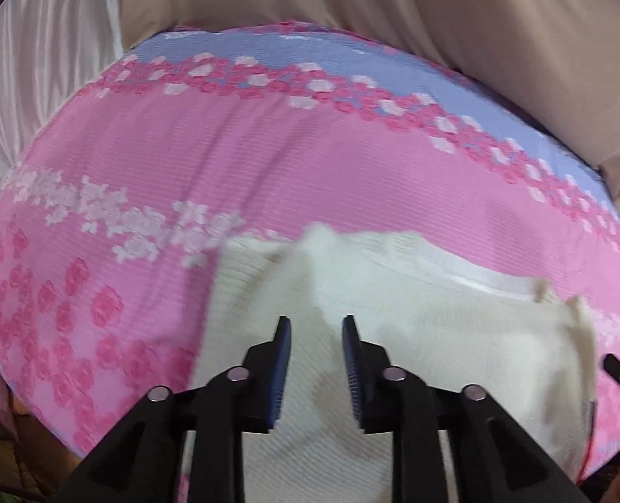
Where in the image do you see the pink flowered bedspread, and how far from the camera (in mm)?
(186, 166), 246 mm

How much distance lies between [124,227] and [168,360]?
0.433 ft

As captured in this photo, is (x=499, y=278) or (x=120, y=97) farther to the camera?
(x=120, y=97)

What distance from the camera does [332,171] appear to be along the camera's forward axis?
26.4 centimetres

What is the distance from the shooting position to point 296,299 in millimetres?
180

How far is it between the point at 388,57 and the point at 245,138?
377mm

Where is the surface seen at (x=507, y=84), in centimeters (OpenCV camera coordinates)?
(42.4, -36.7, 38.2)

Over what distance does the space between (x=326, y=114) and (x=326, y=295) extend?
0.23 m

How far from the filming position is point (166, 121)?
275 millimetres

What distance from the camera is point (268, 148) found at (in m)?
0.27

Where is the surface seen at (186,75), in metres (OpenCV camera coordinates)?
(-0.193, -0.274, 0.322)

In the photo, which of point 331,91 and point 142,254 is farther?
point 331,91

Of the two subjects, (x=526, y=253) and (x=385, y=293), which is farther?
(x=526, y=253)

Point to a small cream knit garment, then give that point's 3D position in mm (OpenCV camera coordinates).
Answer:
(426, 319), at (88, 52, 187)

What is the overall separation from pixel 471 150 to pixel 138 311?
443 millimetres

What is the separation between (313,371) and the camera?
0.16 metres

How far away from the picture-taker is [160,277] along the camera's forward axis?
198mm

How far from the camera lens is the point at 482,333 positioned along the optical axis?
0.603ft

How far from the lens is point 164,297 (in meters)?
0.19
